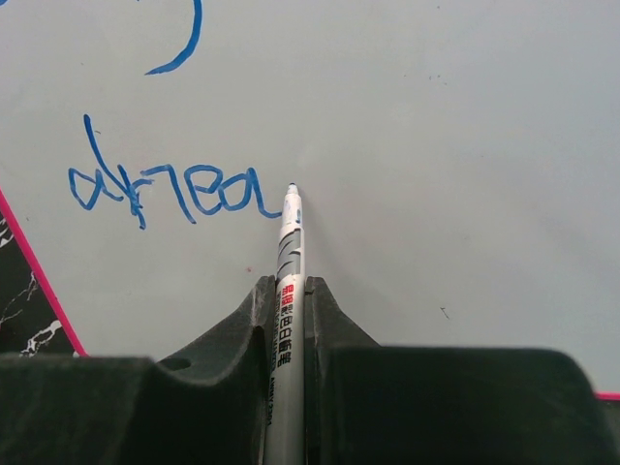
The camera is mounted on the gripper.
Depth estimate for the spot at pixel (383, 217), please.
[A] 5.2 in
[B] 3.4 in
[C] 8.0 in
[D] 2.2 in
C
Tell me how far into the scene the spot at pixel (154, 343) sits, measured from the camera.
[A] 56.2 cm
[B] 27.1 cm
B
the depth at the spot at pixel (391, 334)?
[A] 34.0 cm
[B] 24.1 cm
B
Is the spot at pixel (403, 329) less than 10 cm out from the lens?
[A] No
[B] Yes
A
